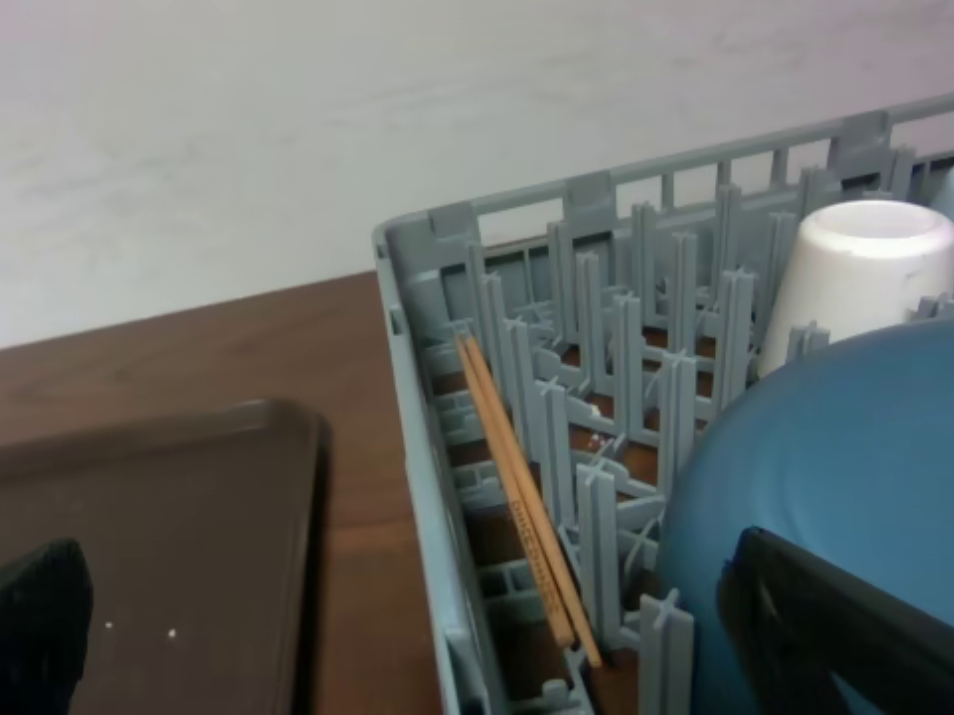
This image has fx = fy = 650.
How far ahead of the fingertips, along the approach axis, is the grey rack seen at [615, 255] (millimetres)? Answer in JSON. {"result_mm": 369}
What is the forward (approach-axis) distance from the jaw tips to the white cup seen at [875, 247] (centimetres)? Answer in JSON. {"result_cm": 19.0}
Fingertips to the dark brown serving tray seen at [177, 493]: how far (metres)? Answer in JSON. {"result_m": 0.328}
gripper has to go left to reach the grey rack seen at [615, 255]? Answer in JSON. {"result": false}
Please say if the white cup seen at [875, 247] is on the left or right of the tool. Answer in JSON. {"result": "right"}
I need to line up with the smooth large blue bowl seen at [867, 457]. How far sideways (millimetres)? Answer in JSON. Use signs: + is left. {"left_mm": -123}
